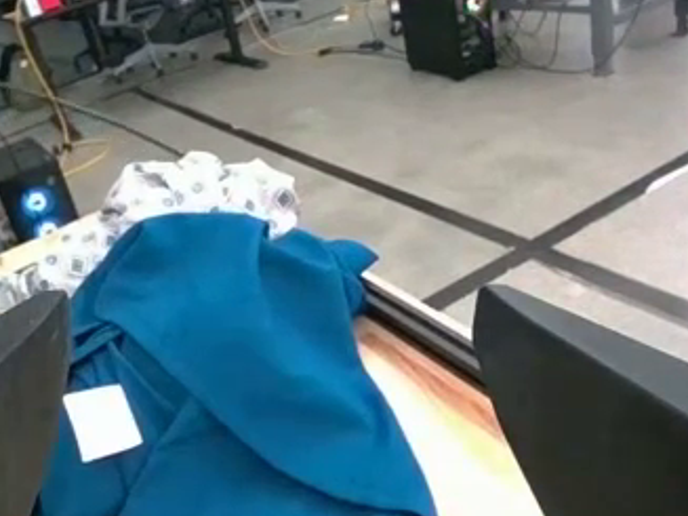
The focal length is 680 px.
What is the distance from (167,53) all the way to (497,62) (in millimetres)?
2438

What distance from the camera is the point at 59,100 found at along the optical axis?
4.356 meters

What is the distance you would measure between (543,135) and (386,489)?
2.598 m

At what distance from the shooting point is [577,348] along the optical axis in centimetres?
9.1

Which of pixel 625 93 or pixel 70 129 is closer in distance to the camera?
pixel 625 93

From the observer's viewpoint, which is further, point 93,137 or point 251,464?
point 93,137

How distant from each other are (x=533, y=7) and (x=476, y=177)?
4.139ft

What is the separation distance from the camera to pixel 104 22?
444.3cm

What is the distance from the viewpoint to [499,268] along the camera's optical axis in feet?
6.958

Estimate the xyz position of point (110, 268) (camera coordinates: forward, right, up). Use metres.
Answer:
(0.539, -0.191, -0.009)

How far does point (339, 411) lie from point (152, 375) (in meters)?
0.125

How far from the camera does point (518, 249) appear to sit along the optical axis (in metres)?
2.190

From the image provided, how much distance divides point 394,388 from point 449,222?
193.9 cm

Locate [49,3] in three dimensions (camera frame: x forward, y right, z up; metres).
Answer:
(3.730, -1.732, 1.505)

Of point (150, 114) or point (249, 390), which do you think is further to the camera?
point (150, 114)

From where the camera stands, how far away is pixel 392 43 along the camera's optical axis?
433.6 cm

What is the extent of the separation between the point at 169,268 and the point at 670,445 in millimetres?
479

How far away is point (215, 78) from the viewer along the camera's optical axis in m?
4.568

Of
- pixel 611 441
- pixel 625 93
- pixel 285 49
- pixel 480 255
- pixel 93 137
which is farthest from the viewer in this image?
pixel 285 49

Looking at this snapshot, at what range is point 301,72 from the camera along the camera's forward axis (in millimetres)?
4277

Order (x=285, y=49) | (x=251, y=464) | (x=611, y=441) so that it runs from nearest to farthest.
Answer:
(x=611, y=441)
(x=251, y=464)
(x=285, y=49)

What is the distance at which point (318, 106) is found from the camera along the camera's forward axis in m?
3.669

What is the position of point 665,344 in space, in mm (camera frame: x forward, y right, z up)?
(1746, 727, -194)
